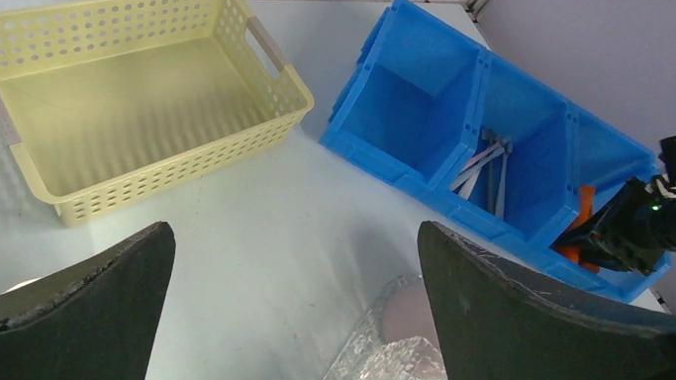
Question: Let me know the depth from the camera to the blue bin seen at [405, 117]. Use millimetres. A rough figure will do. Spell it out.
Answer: Six hundred forty-eight millimetres.

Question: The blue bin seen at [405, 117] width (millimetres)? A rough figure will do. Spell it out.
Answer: One hundred sixty-six millimetres.

